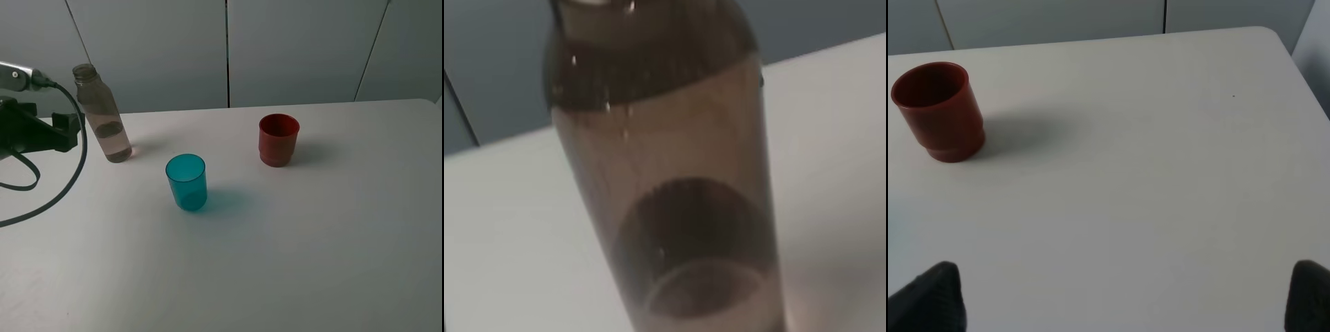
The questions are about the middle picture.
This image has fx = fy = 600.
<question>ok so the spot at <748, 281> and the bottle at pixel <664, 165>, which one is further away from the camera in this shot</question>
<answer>The more distant is the spot at <748, 281>.</answer>
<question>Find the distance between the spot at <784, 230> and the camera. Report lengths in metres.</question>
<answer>I'd estimate 0.323 metres.</answer>
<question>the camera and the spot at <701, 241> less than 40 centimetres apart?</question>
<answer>yes</answer>
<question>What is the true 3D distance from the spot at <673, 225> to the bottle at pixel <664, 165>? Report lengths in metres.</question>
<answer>Around 0.025 metres.</answer>
